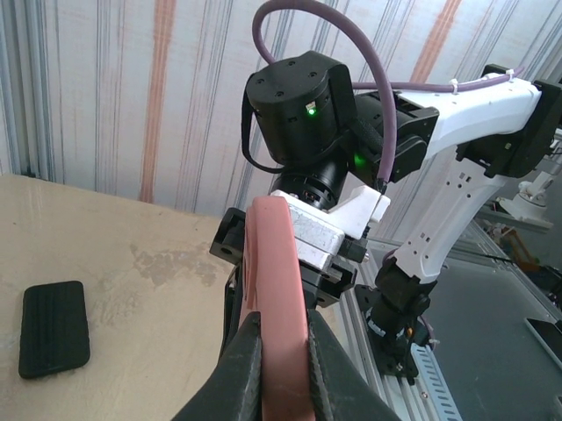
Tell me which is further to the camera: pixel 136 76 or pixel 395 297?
pixel 136 76

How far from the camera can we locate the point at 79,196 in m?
0.72

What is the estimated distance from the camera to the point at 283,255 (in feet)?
0.30

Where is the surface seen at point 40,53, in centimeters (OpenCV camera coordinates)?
(-46.3, -30.4, 66.2)

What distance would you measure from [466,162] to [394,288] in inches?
9.13

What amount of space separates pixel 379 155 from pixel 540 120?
265mm

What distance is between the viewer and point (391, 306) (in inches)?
23.06

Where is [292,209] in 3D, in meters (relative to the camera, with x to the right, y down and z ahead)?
(0.008, 0.000, 0.171)

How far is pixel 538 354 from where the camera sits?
688mm

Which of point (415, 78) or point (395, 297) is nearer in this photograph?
point (395, 297)

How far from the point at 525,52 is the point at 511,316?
1.888 ft

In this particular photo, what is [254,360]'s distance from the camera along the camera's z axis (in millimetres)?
70

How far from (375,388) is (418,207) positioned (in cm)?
50.0

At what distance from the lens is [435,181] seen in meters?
0.84

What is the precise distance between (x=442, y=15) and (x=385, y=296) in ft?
1.80

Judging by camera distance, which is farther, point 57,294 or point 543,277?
point 543,277

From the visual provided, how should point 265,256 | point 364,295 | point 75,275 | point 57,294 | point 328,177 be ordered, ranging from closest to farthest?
1. point 265,256
2. point 328,177
3. point 57,294
4. point 75,275
5. point 364,295

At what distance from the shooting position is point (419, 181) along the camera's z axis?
83.9cm

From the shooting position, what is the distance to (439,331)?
670 millimetres

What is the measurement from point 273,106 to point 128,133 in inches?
24.89

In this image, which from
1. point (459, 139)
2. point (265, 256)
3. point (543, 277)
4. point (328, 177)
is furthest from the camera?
point (543, 277)

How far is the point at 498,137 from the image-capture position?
419mm

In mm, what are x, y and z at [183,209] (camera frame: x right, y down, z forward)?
(-233, 2, 855)
